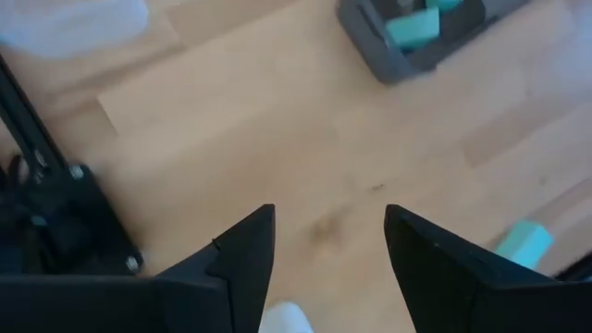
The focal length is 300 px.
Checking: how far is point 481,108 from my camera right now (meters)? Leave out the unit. 0.400
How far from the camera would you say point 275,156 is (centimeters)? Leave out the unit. 35.4
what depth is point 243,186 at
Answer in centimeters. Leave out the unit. 34.9
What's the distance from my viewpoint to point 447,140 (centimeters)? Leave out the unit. 39.4
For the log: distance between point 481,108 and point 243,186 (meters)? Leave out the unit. 0.330
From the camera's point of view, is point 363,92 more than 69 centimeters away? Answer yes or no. no
